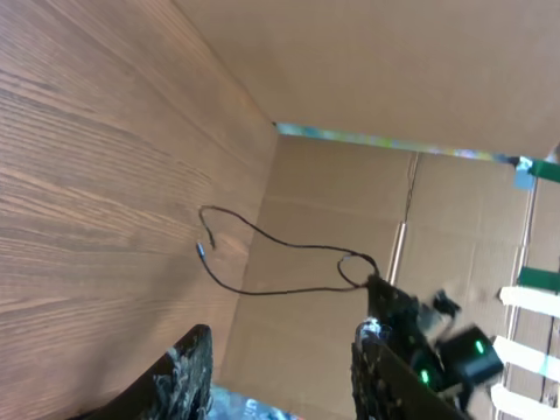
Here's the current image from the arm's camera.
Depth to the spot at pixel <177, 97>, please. 75.0 cm.
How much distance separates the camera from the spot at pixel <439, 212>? That's 105.5 cm.
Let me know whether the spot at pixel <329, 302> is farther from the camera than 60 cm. Yes
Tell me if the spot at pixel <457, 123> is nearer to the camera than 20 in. No
